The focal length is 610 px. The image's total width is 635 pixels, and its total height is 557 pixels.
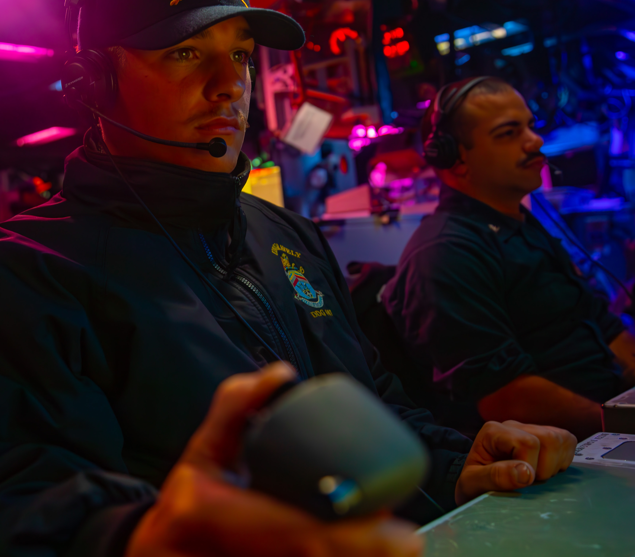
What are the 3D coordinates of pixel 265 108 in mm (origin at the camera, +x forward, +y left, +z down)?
(3363, 290, -946)

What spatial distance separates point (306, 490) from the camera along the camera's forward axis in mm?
320

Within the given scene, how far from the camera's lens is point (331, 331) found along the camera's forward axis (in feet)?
3.85

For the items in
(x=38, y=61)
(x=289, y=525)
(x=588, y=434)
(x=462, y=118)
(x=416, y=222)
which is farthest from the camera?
(x=38, y=61)

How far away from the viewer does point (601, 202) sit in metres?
4.70

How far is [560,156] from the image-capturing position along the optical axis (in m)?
5.37

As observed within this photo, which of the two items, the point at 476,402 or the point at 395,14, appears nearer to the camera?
the point at 476,402

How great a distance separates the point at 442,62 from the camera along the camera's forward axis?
147 inches

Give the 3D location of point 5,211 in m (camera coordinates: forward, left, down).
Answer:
(7.77, 4.00, -0.86)

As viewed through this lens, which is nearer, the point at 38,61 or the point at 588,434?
the point at 588,434

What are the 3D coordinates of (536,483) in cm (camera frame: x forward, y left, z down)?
(91, -33, 31)

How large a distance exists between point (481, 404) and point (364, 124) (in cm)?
190

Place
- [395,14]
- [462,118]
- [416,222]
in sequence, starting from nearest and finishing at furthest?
[462,118] < [416,222] < [395,14]

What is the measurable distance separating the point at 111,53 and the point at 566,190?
3.96 meters

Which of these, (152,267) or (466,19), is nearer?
(152,267)

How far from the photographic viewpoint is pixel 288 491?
326 mm

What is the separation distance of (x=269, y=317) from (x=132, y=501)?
49cm

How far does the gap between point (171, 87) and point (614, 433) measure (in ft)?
3.42

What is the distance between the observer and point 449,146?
2.38 metres

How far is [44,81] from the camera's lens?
549 cm

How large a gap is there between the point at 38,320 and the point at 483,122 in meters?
2.00

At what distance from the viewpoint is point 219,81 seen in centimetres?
104

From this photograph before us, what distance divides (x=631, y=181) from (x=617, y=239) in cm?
166
